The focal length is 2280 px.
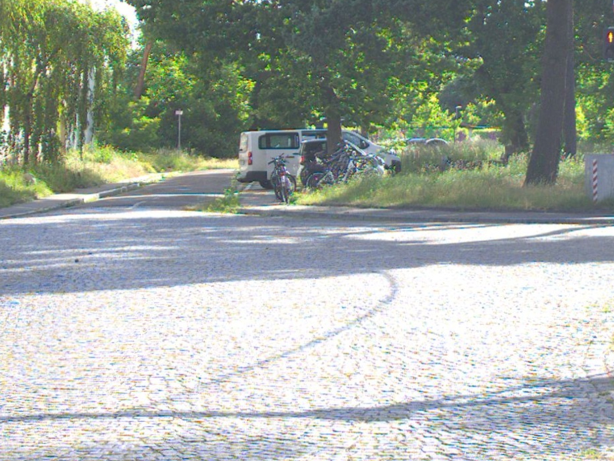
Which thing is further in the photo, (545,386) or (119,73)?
(119,73)

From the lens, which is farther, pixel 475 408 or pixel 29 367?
pixel 29 367

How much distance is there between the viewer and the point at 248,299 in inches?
813

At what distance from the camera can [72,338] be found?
17.4 metres

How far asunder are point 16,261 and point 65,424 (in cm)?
1609

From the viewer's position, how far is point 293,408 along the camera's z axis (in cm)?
1283

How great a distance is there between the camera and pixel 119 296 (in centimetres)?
2161

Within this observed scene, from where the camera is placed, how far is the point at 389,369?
49.4 feet

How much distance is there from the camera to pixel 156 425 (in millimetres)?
12017

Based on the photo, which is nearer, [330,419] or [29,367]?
[330,419]

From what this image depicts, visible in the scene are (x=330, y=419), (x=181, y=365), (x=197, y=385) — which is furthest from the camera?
(x=181, y=365)

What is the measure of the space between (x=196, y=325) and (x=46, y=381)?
416cm

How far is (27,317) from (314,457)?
355 inches

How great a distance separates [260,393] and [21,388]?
1493mm

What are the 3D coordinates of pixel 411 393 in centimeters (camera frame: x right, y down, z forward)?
(62, 96, 1360)

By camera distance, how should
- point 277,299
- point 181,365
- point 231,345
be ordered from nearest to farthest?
point 181,365, point 231,345, point 277,299

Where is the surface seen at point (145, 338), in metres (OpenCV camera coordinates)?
(-1.21, 0.80, 17.15)

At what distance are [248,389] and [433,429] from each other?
2136 mm

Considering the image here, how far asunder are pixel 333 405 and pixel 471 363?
2611 millimetres

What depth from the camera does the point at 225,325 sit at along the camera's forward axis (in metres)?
18.2

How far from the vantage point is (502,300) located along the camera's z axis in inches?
826

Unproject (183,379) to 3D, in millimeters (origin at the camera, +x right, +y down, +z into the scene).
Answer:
(-761, 914, 14135)

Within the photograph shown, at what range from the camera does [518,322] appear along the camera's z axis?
1875 cm
